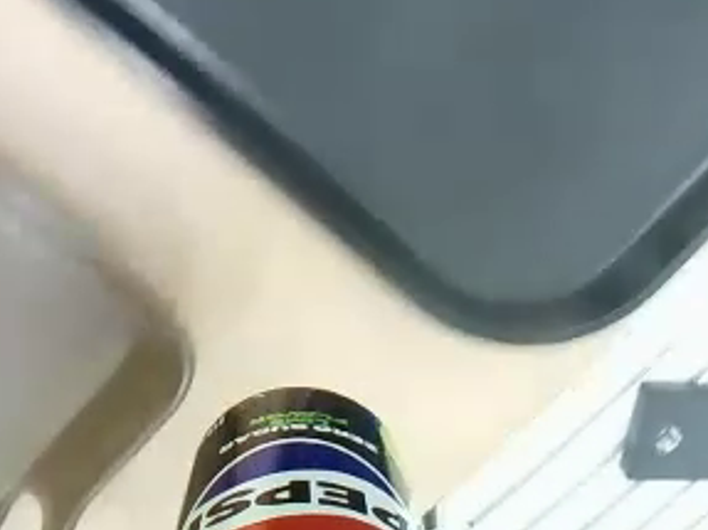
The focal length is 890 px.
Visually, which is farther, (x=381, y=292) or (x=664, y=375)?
(x=664, y=375)

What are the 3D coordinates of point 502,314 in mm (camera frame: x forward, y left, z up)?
(306, -51, -16)

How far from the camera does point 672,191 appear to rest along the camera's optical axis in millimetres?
301

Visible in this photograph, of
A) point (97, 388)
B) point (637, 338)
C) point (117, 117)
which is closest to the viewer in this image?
point (117, 117)

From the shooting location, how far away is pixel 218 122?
26.9 cm

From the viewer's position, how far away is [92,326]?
0.961 feet

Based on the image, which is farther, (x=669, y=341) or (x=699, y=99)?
(x=669, y=341)

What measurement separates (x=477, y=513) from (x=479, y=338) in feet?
0.809

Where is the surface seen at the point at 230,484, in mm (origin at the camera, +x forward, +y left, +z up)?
(154, 22, -39)

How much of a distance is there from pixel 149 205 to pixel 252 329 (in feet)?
0.181

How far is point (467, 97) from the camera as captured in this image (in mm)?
282

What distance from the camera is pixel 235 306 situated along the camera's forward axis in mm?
298

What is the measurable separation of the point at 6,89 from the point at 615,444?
1.297ft

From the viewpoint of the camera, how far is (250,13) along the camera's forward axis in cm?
26.5

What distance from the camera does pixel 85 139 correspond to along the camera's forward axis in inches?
10.73

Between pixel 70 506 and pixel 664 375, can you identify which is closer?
pixel 70 506

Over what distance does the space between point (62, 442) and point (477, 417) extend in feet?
0.497

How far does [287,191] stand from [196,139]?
0.109 ft

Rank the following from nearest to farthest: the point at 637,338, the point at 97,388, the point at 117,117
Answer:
the point at 117,117 < the point at 97,388 < the point at 637,338

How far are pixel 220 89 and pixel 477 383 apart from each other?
0.448 ft

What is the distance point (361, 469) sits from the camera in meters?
0.157

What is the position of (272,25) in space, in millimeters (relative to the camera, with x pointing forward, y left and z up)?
(267, 24, 73)

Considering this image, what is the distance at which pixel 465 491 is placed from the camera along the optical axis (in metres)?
0.510
